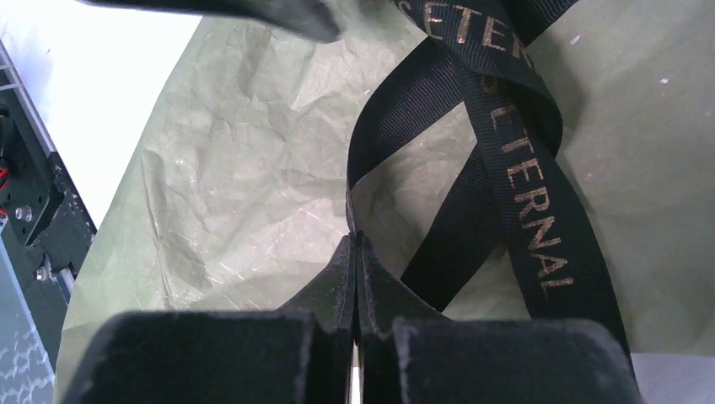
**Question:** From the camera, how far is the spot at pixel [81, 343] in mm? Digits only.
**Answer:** 214

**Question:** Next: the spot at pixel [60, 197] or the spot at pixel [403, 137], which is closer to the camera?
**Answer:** spot at pixel [403, 137]

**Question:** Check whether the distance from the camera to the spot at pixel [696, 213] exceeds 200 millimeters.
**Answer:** no

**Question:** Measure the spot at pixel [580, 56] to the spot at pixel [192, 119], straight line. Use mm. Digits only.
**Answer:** 168

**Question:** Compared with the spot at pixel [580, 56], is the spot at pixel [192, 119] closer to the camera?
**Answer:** no

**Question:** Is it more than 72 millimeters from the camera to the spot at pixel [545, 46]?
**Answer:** yes

